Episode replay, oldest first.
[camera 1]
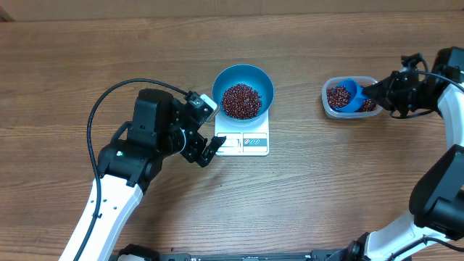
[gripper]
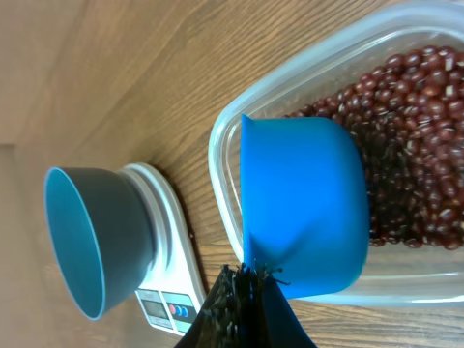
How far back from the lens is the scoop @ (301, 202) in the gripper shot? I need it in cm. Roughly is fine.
12
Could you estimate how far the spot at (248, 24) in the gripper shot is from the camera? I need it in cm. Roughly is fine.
25
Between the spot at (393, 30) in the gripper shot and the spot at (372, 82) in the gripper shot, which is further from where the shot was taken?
spot at (372, 82) in the gripper shot
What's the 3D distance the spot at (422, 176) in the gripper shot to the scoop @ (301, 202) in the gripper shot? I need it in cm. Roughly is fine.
7
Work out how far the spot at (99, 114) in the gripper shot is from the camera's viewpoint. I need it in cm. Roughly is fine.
49
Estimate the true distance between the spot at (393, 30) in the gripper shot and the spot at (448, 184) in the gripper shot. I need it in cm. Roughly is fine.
7
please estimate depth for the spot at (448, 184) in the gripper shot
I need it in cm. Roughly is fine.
13
